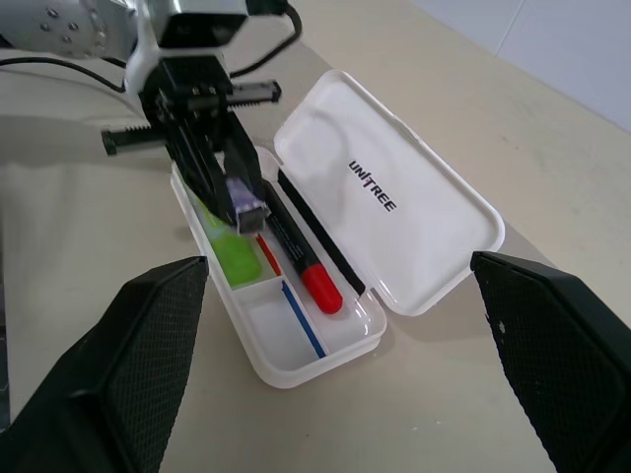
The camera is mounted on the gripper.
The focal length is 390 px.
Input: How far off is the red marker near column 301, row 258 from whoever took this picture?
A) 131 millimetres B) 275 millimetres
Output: B
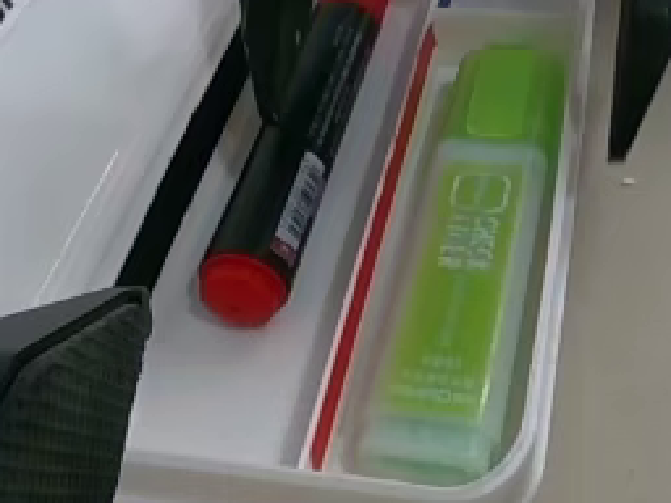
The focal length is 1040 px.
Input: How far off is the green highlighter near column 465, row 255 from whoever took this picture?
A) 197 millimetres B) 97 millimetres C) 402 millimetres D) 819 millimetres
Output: A
